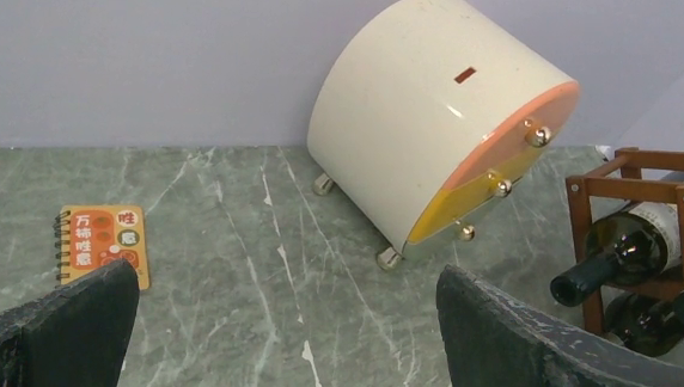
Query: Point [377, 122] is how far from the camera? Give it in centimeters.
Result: 49.5
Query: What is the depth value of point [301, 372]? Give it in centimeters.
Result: 49.7
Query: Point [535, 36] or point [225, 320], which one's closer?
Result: point [225, 320]
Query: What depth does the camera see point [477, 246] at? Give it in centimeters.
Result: 67.8
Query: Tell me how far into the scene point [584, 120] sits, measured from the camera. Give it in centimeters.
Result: 85.7
